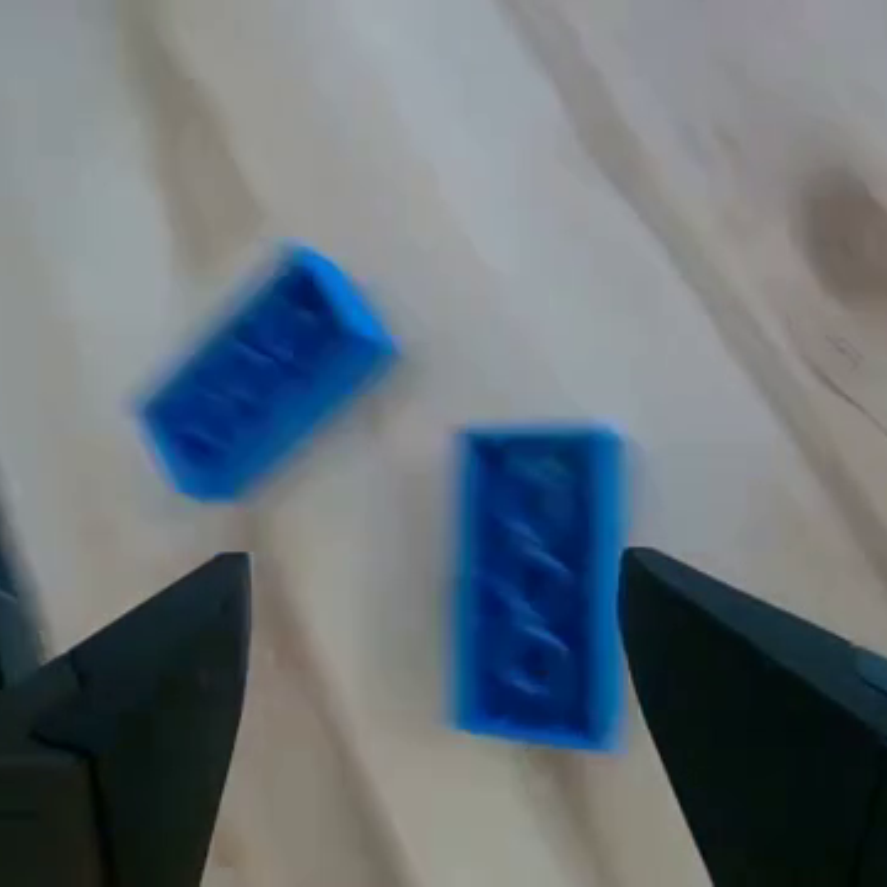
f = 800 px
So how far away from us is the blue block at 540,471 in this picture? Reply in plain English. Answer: The distance between the lens and the blue block at 540,471 is 16.7 centimeters.
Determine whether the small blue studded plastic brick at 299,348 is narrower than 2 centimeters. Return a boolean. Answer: false
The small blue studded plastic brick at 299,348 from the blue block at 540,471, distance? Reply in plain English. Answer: The real-world distance between the small blue studded plastic brick at 299,348 and the blue block at 540,471 is approximately 6.7 centimeters.
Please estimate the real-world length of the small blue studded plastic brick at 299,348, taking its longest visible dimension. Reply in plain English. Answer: The actual length of the small blue studded plastic brick at 299,348 is close to 6.7 centimeters.
